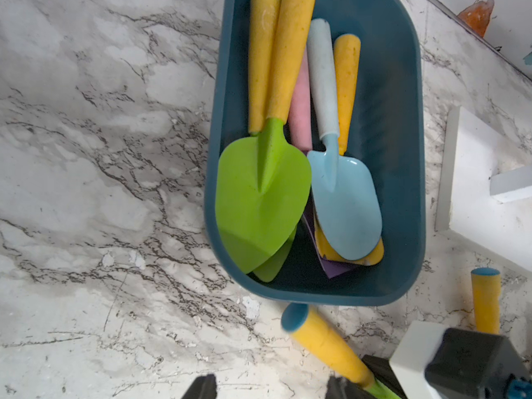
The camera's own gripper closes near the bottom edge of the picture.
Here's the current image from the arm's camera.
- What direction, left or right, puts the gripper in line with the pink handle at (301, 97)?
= right
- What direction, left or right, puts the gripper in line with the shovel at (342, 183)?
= right
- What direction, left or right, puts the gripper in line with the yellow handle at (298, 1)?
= right
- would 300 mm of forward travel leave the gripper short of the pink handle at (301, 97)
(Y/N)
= N
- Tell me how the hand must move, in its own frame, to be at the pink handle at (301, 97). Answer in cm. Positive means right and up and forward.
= [2.6, 7.8, 19.5]
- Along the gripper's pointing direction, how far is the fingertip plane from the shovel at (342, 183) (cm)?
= 16.7
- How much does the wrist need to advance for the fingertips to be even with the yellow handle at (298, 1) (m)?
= 0.192
